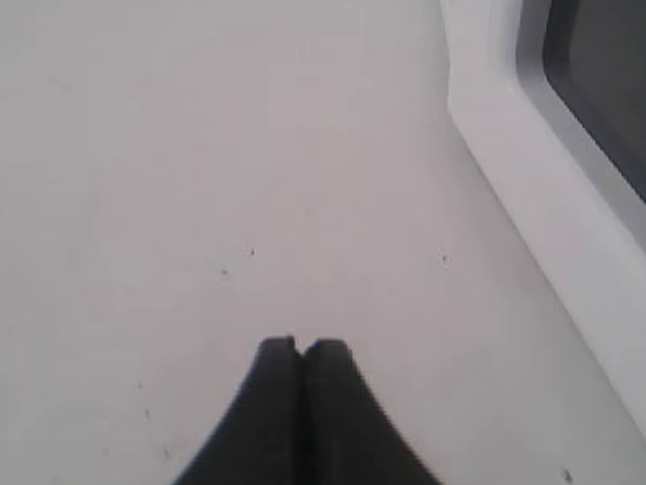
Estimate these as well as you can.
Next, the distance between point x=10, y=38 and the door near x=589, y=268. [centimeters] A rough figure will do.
I get 36 cm.

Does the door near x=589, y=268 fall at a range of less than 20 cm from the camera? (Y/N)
N

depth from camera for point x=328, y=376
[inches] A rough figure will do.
It's about 4 in away.

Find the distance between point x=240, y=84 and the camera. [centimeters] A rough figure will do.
Around 43 cm.

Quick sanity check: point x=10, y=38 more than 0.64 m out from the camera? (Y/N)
N

